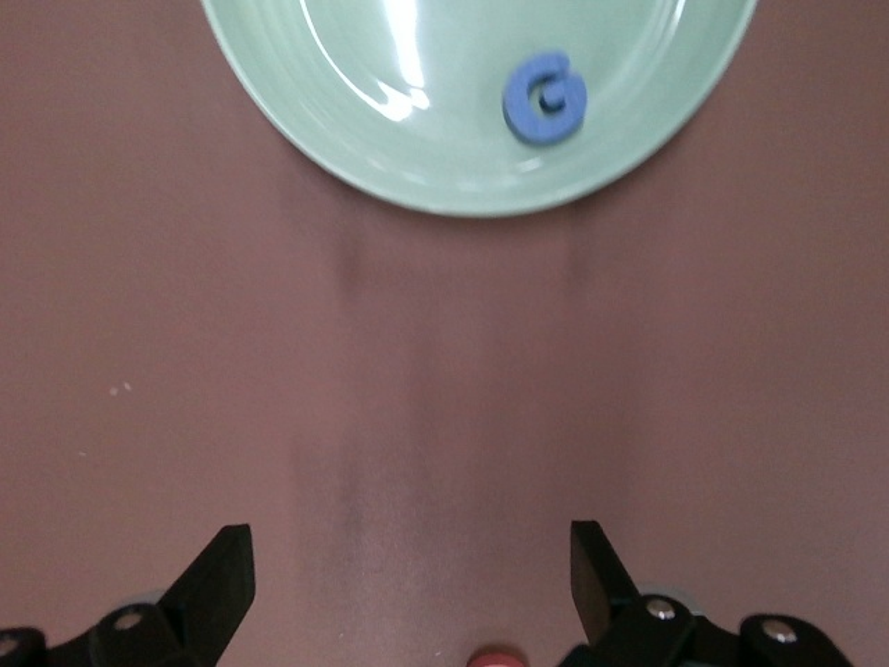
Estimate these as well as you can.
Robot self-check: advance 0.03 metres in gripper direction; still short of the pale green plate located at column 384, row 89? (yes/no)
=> Yes.
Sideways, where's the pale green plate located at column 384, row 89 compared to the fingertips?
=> Left by 0.014 metres.
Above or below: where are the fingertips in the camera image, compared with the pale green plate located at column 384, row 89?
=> Below.
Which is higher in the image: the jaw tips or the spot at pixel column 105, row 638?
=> The jaw tips.
